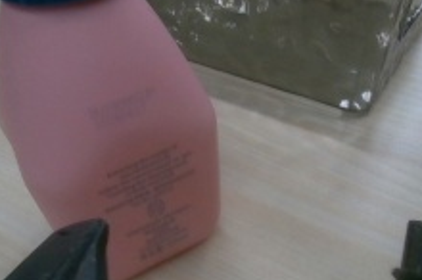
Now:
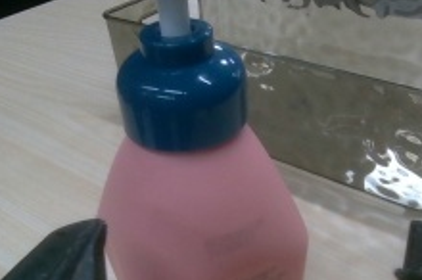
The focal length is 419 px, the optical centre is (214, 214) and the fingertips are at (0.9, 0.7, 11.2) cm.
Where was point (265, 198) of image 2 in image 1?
[156, 68]
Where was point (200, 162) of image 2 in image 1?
[75, 18]
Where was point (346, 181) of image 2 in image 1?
[283, 86]
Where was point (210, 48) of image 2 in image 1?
out of view
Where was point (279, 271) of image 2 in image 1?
[182, 151]
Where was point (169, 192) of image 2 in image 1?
[47, 55]
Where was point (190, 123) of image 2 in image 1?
out of view
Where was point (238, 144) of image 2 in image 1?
out of view
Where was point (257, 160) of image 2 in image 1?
[142, 19]
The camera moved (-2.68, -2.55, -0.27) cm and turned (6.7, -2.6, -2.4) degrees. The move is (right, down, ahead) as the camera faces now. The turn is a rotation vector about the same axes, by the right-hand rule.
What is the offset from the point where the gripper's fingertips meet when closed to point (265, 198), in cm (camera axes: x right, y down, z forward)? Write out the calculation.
Match in image 1: (156, 68)
Lens distortion: small
Corrected for the turn = (156, 68) rotated by (-6.7, 2.6, 2.4) degrees = (182, 120)
Parallax in x = 182 - 265 = -83 px
Pixels from centre = 182 - 214 = -32 px
Depth = (focal length × move right - pixels from centre × move ahead) / parallax = (419 × (-2.68) - (-32) × (-0.27)) / (-83) = (-1122.92 - 8.64) / (-83) = -1131.56 / (-83) = 13.6 cm
Right of the camera = (x - centre x) × depth / focal length = (265 - 214) × 13.6 / 419 = 1.7 cm
Down from the camera = (y - centre y) × depth / focal length = (198 - 214) × 13.6 / 419 = -0.5 cm
Offset = (right, down, depth) - fingertips = (1.7, -0.5, 13.6) - (0.9, 0.7, 11.2) = (0.8, -1.2, 2.4) cm
Would the fingertips close on that exact spot? no
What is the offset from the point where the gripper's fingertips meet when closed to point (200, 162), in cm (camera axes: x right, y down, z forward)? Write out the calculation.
Match in image 1: (75, 18)
Lens distortion: small
Corrected for the turn = (75, 18) rotated by (-6.7, 2.6, 2.4) degrees = (108, 72)
Parallax in x = 108 - 200 = -92 px
Pixels from centre = 108 - 214 = -106 px
Depth = (focal length × move right - pixels from centre × move ahead) / parallax = (419 × (-2.68) - (-106) × (-0.27)) / (-92) = (-1122.92 - 28.62) / (-92) = -1151.54 / (-92) = 12.5 cm
Right of the camera = (x - centre x) × depth / focal length = (200 - 214) × 12.5 / 419 = -0.4 cm
Down from the camera = (y - centre y) × depth / focal length = (162 - 214) × 12.5 / 419 = -1.6 cm
Offset = (right, down, depth) - fingertips = (-0.4, -1.6, 12.5) - (0.9, 0.7, 11.2) = (-1.3, -2.3, 1.3) cm
Would the fingertips close on that exact spot? no
